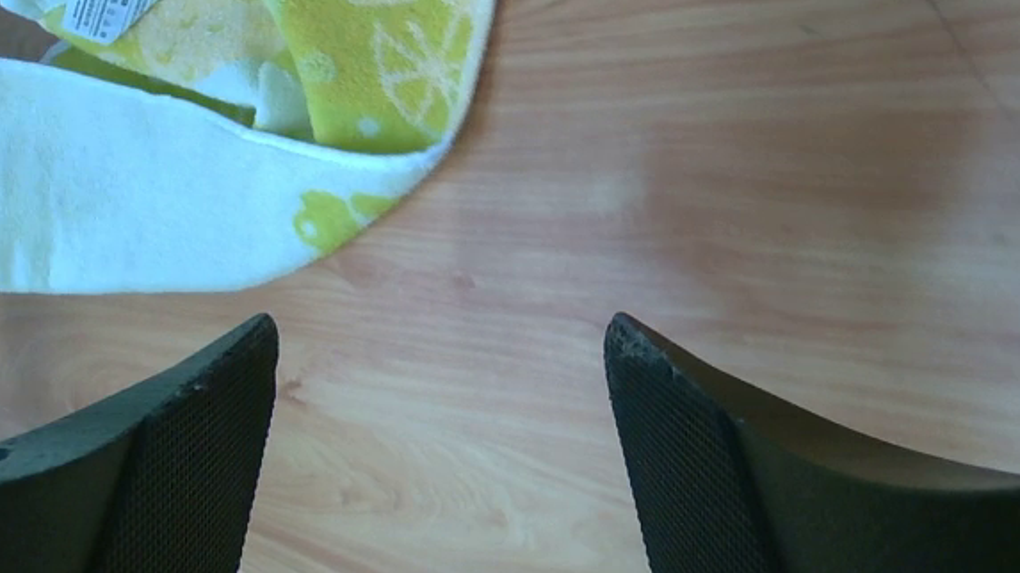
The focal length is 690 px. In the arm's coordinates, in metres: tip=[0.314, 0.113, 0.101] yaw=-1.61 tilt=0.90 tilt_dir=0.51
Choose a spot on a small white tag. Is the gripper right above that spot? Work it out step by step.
Small white tag: pixel (105, 6)
Going straight down, the gripper lands at: (594, 267)
Gap right in the picture ~ -0.197 m
Gap up in the picture ~ 0.096 m
Picture right, in the arm's axes = (cos(yaw), sin(yaw)) = (cos(-1.61), sin(-1.61)) = (-0.039, -0.999)
Picture up, in the arm's axes = (-sin(yaw), cos(yaw)) = (0.999, -0.039)
Move = gap right * picture right + gap up * picture up = -0.197 * (-0.039, -0.999) + 0.096 * (0.999, -0.039) = (0.104, 0.193) m
New position = tip + move = (0.314, 0.113) + (0.104, 0.193) = (0.418, 0.306) m
Distance to move = sqrt(0.104**2 + 0.193**2) = 0.219 m
Lined up (within 0.02 m)? 0.219 >= 0.02, so no
